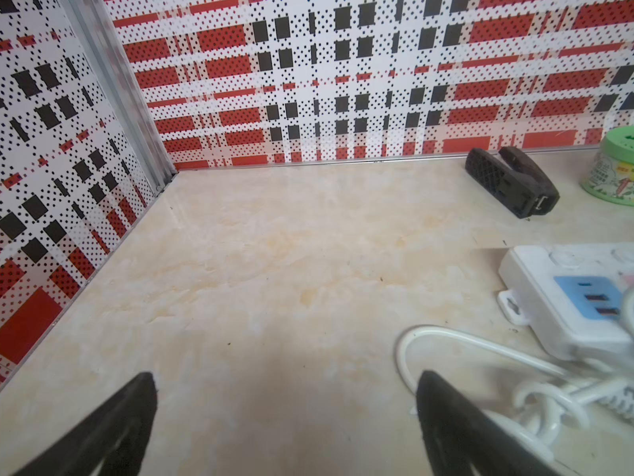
Suppose the image is mirrored across its horizontal midline. Is the blue socket block seen at (593, 293) then left or right of centre? Answer: Right
Would cropping away the left half of the photo leave the power strip in it? Answer: Yes
